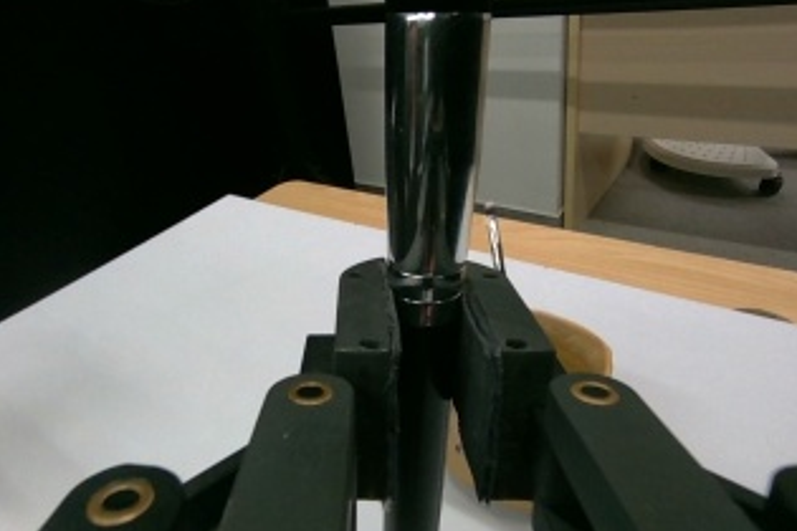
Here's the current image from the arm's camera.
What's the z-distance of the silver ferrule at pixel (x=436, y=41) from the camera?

approx. 7.0 cm

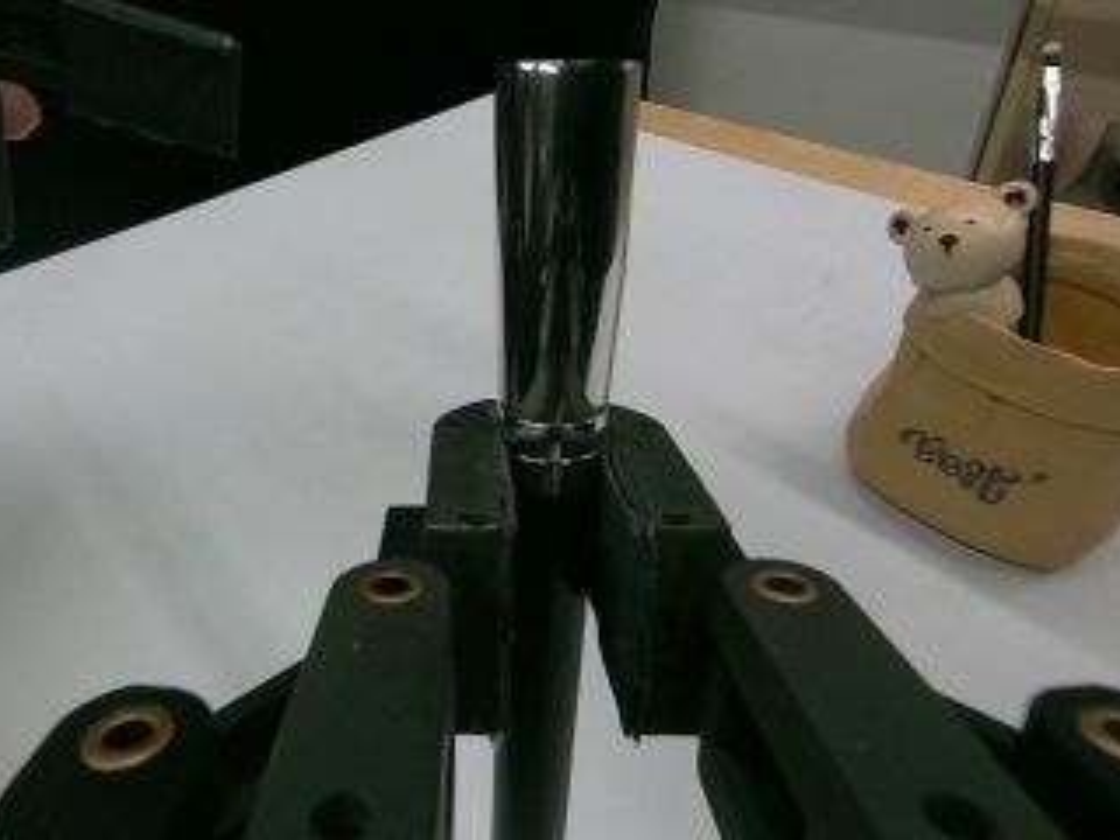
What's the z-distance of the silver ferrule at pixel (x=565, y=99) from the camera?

approx. 6.8 cm

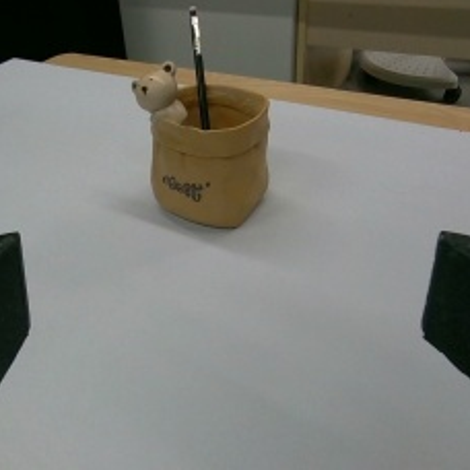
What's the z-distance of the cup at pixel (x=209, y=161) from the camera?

approx. 27.8 cm

